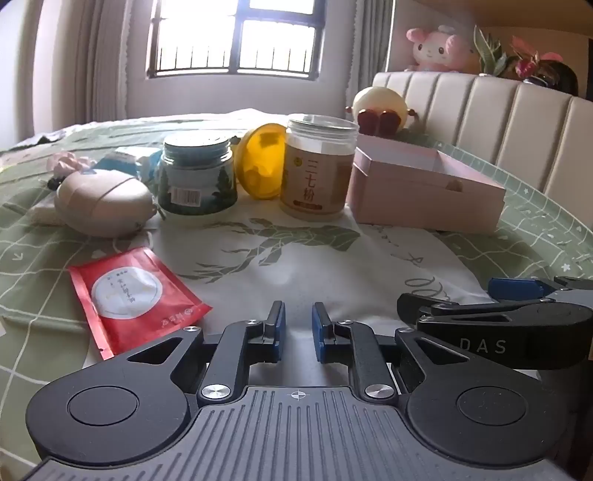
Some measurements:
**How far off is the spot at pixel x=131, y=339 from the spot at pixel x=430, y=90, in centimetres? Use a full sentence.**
The 3D distance between the spot at pixel x=430, y=90 and the spot at pixel x=131, y=339 comes to 116.8 centimetres.

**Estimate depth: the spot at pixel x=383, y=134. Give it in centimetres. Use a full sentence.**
In camera coordinates, the spot at pixel x=383, y=134 has a depth of 92.4 centimetres.

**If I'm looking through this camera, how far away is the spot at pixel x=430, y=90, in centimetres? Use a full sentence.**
The spot at pixel x=430, y=90 has a depth from the camera of 87.1 centimetres.

